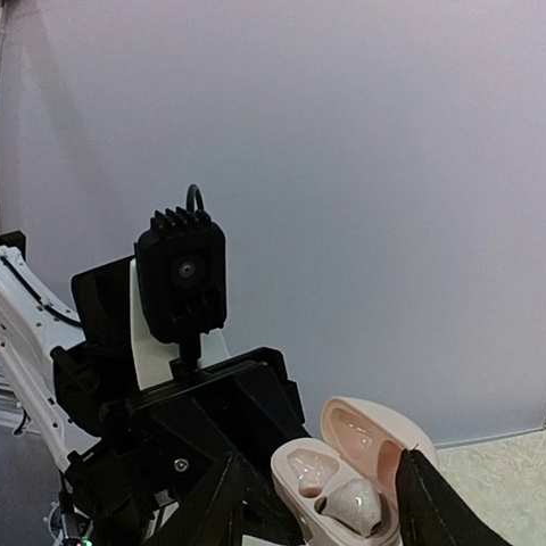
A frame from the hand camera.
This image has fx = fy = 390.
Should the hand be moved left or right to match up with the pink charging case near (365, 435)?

right

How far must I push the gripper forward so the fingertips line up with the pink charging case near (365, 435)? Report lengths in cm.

1.1

